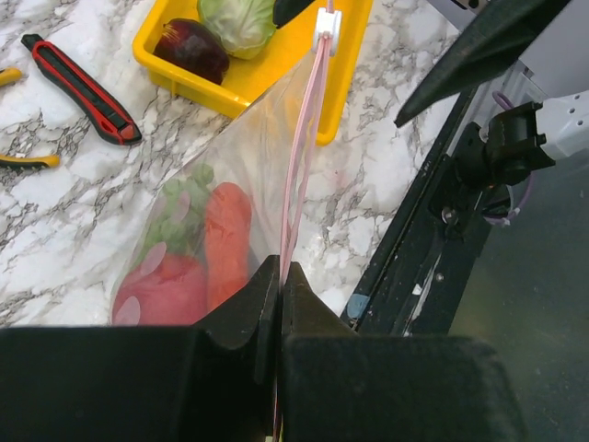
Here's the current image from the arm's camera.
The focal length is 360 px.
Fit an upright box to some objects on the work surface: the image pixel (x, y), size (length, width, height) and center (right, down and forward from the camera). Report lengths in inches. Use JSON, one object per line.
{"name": "red black utility knife", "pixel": [109, 119], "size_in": [6.3, 1.5, 0.8], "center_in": [-9.4, -5.7, 16.0]}

